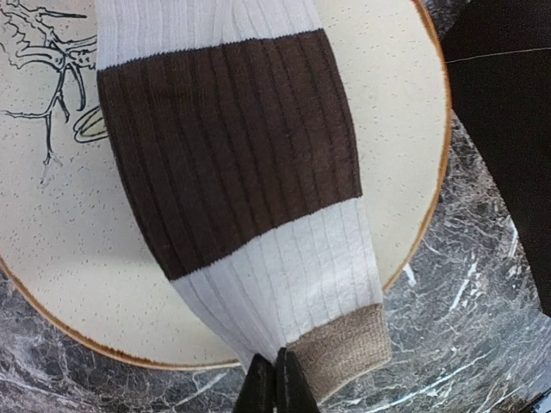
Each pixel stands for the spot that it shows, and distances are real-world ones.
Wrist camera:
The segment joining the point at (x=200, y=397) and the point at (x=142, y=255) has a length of 4.1 inches.
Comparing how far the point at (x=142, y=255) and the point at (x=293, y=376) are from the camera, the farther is the point at (x=142, y=255).
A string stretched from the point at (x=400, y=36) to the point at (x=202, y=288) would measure 4.7 inches.
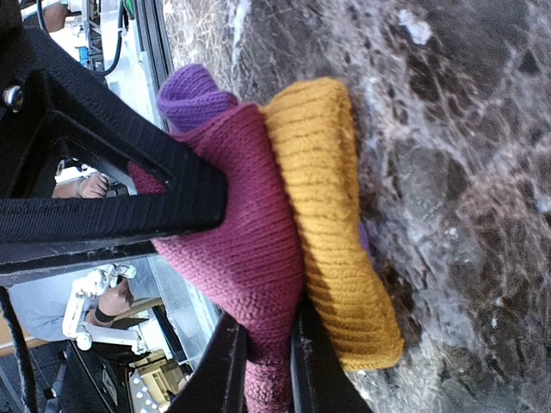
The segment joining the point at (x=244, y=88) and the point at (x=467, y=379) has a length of 4.3 inches.
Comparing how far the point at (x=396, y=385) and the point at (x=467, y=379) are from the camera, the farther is the point at (x=396, y=385).
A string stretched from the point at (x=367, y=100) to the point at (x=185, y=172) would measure 1.8 inches.
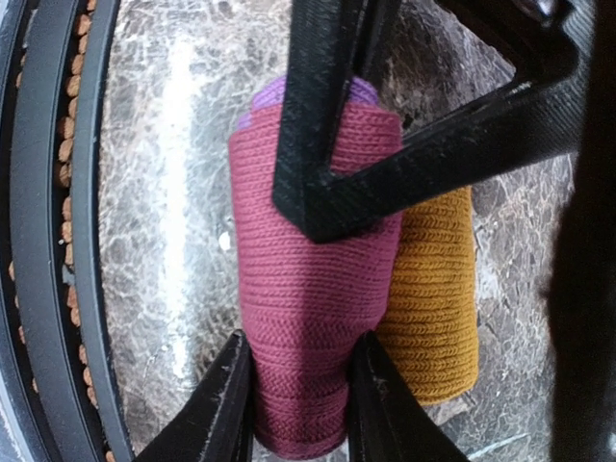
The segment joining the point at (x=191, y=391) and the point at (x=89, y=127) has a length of 3.7 inches.
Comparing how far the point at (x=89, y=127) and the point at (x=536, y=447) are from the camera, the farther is the point at (x=536, y=447).
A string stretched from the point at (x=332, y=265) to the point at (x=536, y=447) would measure 6.7 inches.
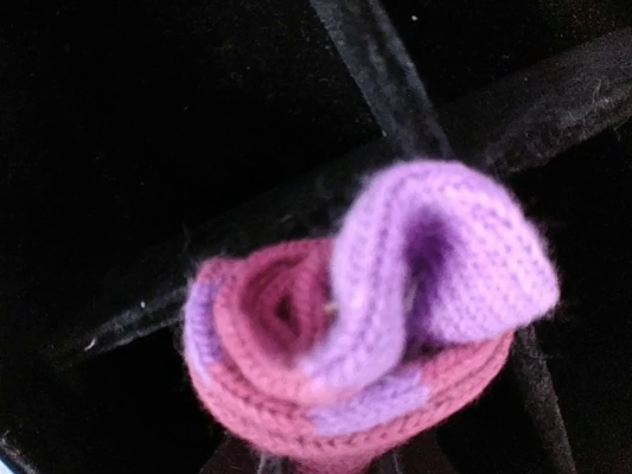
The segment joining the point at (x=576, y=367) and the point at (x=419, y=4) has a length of 4.3 inches.
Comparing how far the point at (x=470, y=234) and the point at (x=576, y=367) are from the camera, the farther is the point at (x=576, y=367).
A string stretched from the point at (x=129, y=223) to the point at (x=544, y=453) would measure 4.6 inches.
